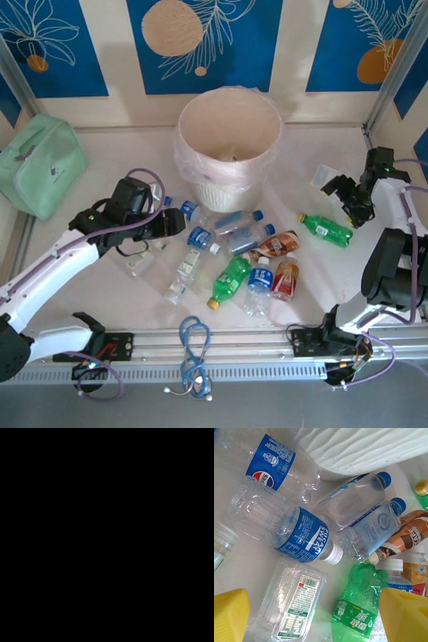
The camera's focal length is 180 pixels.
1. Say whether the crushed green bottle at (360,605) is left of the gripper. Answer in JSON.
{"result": false}
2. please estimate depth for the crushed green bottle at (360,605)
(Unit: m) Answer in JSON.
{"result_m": 0.264}
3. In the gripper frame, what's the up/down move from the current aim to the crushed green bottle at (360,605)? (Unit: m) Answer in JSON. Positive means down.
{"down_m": 0.141}
